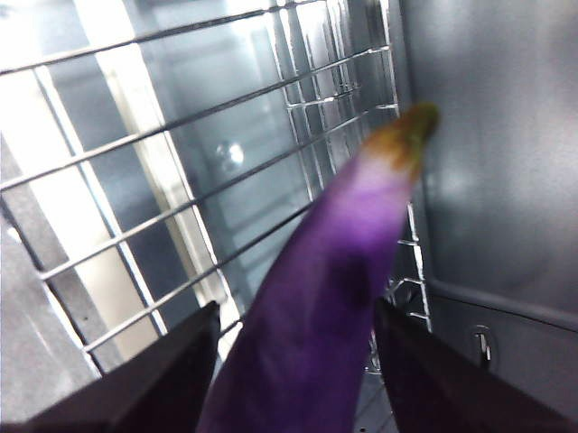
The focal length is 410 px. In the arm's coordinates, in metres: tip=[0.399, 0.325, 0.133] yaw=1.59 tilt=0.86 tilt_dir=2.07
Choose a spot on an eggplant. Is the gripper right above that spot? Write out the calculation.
Eggplant: pixel (325, 308)
Spot straight below the gripper: (299, 312)
Error right in the picture ≈ -0.001 m
Error up in the picture ≈ 0.003 m
Picture right, in the arm's axes = (cos(yaw), sin(yaw)) = (cos(1.59), sin(1.59)) = (-0.019, 1.000)
Picture up, in the arm's axes = (-sin(yaw), cos(yaw)) = (-1.000, -0.019)
Move = error right × picture right + error up × picture up = -0.001 × (-0.019, 1.000) + 0.003 × (-1.000, -0.019) = (-0.003, -0.001) m
New position = tip + move = (0.399, 0.325) + (-0.003, -0.001) = (0.396, 0.324) m
Distance to move = √((-0.003)² + (-0.001)²) = 0.003 m
Lined up (within 0.02 m)? 0.003 < 0.02, so yes
